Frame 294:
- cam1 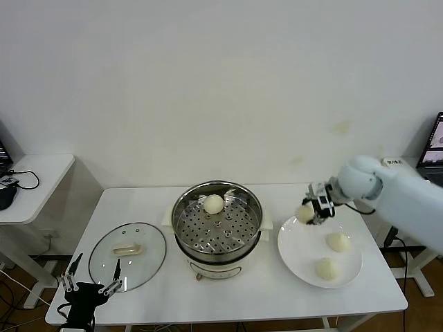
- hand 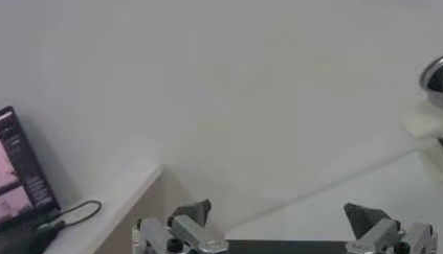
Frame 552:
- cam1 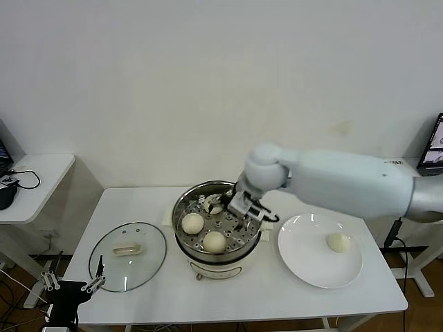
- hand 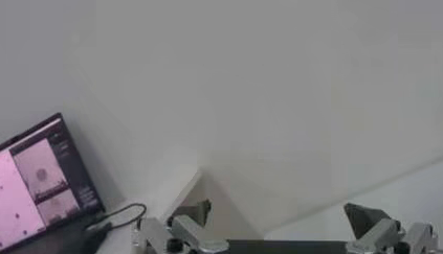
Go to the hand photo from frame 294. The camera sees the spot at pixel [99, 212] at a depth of 64 cm.
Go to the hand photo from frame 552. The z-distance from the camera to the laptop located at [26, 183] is 91 cm.
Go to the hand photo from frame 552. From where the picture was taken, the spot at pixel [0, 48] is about 87 cm away.
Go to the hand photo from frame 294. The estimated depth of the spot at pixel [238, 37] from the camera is 70 cm.
